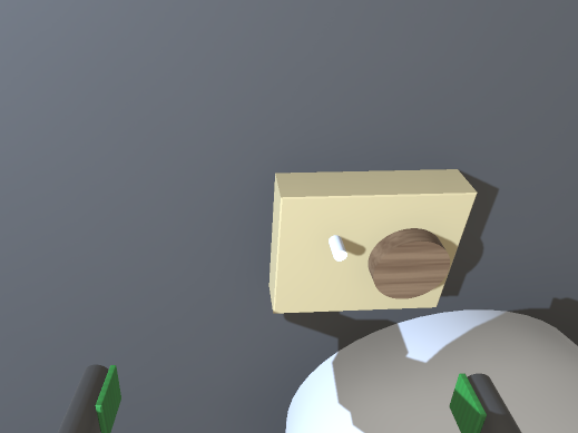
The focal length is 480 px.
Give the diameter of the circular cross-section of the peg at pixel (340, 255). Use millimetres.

4

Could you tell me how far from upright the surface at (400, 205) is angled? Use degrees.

90

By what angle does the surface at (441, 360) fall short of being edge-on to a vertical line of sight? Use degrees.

11

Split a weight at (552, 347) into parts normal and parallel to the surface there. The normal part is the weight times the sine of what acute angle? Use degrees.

11

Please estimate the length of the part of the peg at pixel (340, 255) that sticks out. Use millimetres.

8

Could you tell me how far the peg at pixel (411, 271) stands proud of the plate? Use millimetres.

7

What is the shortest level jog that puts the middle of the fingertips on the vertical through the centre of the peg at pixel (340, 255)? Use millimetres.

25

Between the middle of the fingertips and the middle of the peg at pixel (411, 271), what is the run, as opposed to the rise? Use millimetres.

49

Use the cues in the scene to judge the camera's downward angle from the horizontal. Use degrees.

54

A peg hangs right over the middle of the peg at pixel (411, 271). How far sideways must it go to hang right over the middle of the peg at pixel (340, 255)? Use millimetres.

28

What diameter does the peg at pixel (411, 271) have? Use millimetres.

26

